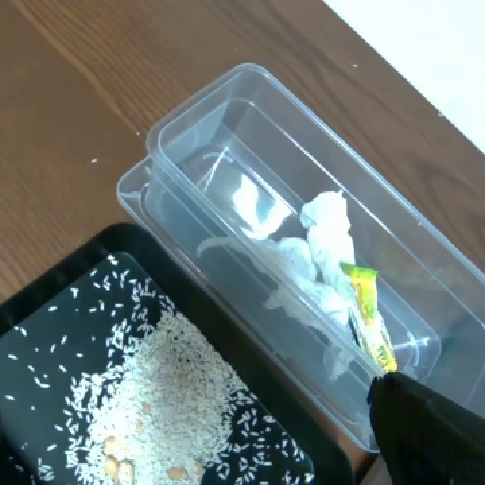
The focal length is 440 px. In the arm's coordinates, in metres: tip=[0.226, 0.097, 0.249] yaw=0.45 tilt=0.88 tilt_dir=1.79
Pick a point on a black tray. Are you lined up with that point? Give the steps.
Black tray: pixel (123, 237)
Going straight down, the gripper lands at: (84, 415)
Error right in the image ≈ 0.019 m
Error up in the image ≈ 0.143 m
Image right, in the arm's axes = (cos(yaw), sin(yaw)) = (cos(0.45), sin(0.45)) = (0.900, 0.435)
Image up, in the arm's axes = (-sin(yaw), cos(yaw)) = (-0.435, 0.900)
Move = error right * image right + error up * image up = 0.019 * (0.900, 0.435) + 0.143 * (-0.435, 0.900) = (-0.045, 0.137) m
New position = tip + move = (0.226, 0.097) + (-0.045, 0.137) = (0.181, 0.234) m
Distance to move = sqrt((-0.045)^2 + 0.137^2) = 0.144 m
Lined up (within 0.02 m)? 0.144 >= 0.02, so no
